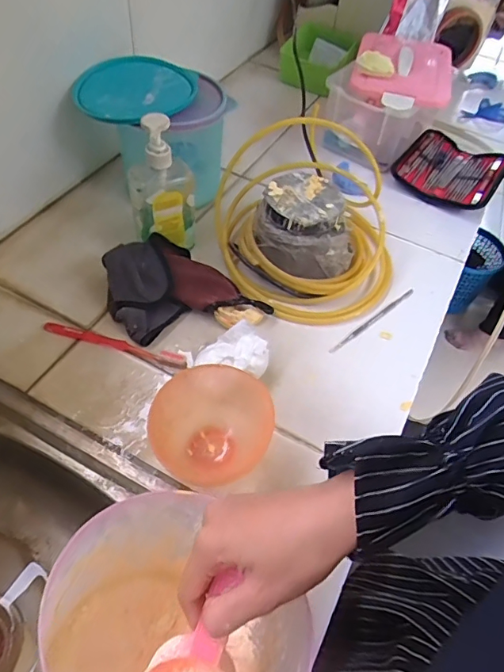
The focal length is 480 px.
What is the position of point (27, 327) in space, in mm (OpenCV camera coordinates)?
(-283, -10, 602)

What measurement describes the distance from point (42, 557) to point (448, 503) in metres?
0.472

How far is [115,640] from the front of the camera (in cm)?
36.2

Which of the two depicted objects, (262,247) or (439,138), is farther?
(439,138)

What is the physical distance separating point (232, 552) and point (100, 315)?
16.44 inches

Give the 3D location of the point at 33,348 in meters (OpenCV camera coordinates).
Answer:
(-0.267, 0.015, 0.586)

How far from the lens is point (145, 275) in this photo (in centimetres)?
61.5

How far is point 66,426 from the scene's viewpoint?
528 millimetres

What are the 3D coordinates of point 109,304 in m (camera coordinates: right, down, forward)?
(-0.184, -0.040, 0.619)

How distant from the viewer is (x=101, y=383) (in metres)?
0.563

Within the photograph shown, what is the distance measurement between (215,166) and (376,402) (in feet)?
1.482

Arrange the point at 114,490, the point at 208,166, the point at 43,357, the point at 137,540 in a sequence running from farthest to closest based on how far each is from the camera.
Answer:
the point at 208,166 > the point at 43,357 > the point at 114,490 > the point at 137,540

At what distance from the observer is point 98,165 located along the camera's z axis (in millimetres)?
748

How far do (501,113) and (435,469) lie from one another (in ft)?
3.181

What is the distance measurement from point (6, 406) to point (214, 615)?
378mm

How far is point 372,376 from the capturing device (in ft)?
1.965

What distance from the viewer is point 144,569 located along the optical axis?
389 millimetres

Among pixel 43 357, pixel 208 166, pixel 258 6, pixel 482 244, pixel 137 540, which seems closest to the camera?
pixel 137 540

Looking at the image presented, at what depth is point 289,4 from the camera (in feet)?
3.203

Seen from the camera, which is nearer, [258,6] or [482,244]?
[258,6]

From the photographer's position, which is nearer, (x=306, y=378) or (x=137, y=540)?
(x=137, y=540)

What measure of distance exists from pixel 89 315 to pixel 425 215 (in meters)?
0.586

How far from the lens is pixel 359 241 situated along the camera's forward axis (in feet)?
2.329
